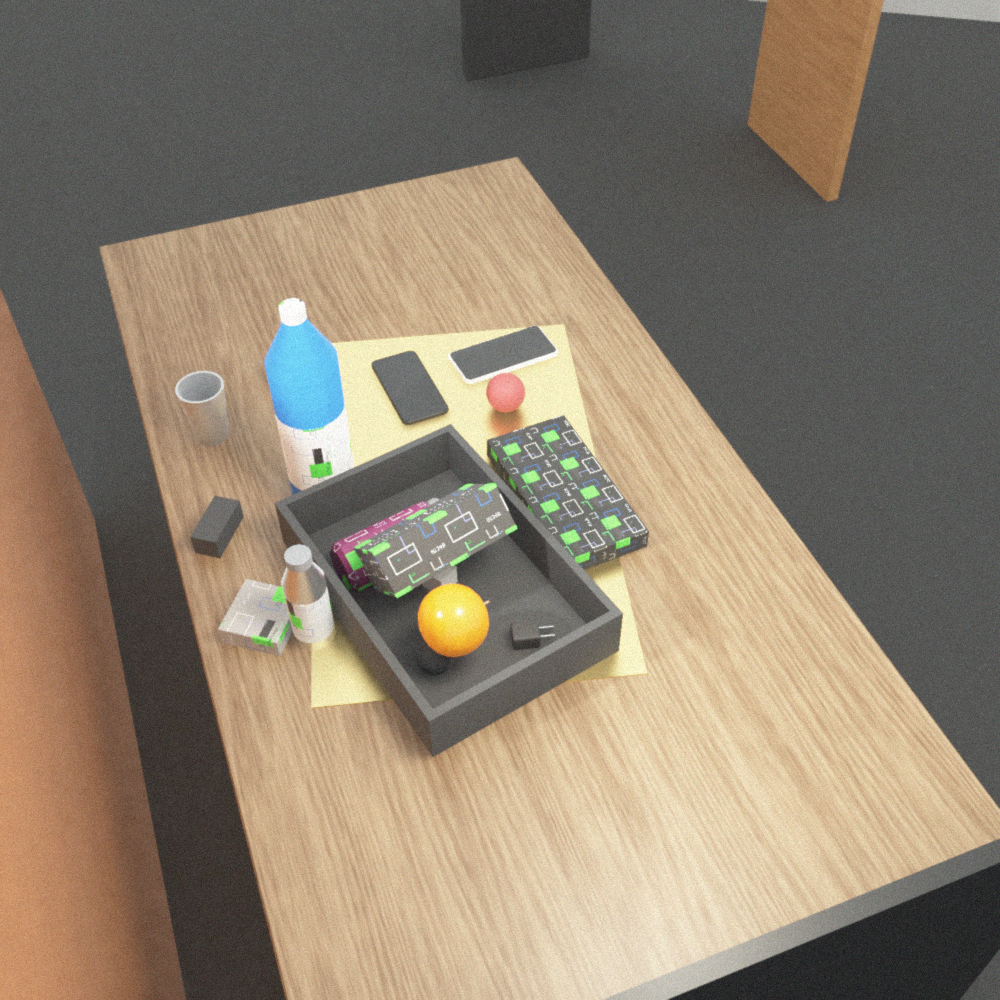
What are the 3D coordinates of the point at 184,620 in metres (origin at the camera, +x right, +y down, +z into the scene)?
(-0.606, 0.232, 2.215)

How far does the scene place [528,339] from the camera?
176.3 cm

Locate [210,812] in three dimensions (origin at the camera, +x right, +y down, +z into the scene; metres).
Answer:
(-0.488, 0.527, 1.942)

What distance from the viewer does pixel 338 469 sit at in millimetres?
1491

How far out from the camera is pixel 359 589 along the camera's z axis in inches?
55.79

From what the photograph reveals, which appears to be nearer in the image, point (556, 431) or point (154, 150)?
point (556, 431)

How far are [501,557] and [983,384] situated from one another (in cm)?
164.4

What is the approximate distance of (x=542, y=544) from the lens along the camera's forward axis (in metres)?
1.418

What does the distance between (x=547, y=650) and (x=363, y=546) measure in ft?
0.846

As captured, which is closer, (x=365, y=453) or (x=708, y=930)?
(x=708, y=930)

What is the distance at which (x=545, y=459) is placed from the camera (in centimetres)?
155.5

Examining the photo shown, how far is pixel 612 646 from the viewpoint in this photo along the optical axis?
4.474ft

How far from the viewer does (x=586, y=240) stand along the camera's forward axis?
3045mm

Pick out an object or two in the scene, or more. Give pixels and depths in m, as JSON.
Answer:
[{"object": "phone", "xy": [409, 387], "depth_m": 1.692}]

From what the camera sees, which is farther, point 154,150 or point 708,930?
point 154,150

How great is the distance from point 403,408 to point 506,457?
7.69 inches

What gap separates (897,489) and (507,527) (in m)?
1.348

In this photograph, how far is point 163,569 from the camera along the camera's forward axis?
2301 mm
